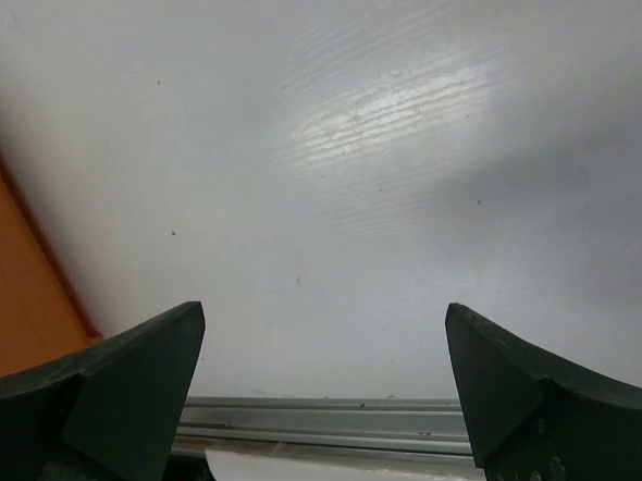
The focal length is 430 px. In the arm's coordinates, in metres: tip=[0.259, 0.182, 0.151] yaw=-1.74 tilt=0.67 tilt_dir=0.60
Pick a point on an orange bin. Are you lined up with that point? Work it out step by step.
Orange bin: pixel (36, 323)
Where the gripper would land if lowered straight down: (438, 212)
Error right in the picture: about -0.373 m
Error up in the picture: about -0.151 m
Picture right, in the arm's axes = (cos(yaw), sin(yaw)) = (cos(-1.74), sin(-1.74)) = (-0.168, -0.986)
Picture up, in the arm's axes = (-sin(yaw), cos(yaw)) = (0.986, -0.168)
Move = error right * picture right + error up * picture up = -0.373 * (-0.168, -0.986) + (-0.151) * (0.986, -0.168) = (-0.086, 0.393) m
Goal = tip + move = (0.259, 0.182) + (-0.086, 0.393) = (0.173, 0.575) m
Distance to move = sqrt((-0.086)^2 + 0.393^2) = 0.402 m
Lined up (within 0.02 m)? 0.402 >= 0.02, so no
